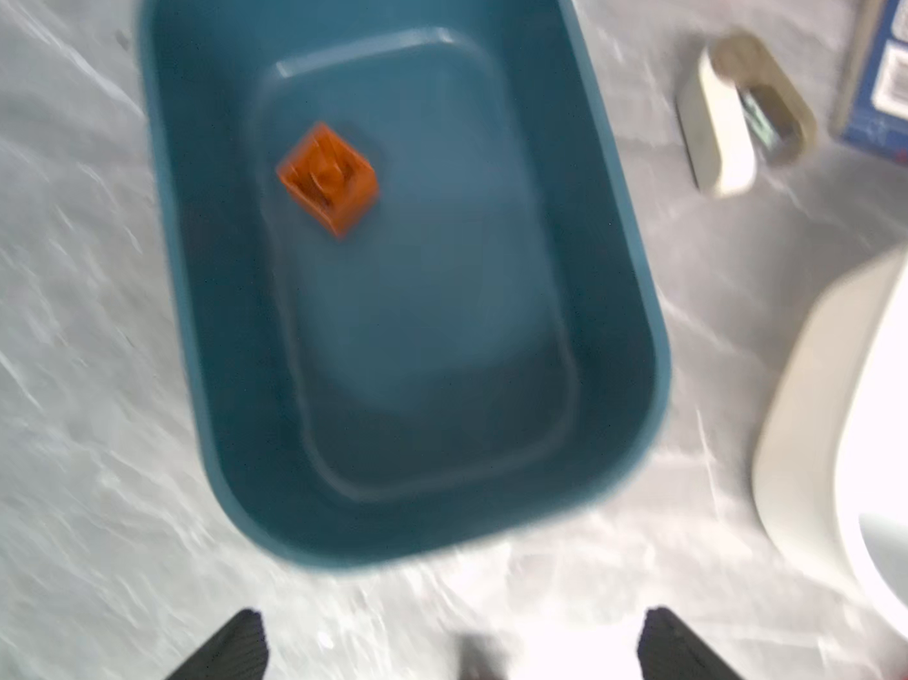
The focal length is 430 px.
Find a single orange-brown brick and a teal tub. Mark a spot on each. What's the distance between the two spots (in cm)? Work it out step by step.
Single orange-brown brick: pixel (326, 178), depth: about 20.7 cm
Teal tub: pixel (635, 372), depth: about 16.1 cm
Difference across the image: about 15.7 cm
Depth difference = 20.7 - 16.1 = 4.6 cm
Total distance = sqrt(difference across the image^2 + depth difference^2) = sqrt(15.7^2 + 4.6^2) = 16.4 cm
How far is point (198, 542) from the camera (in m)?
0.21
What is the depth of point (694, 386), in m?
0.21
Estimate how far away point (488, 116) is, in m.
0.23
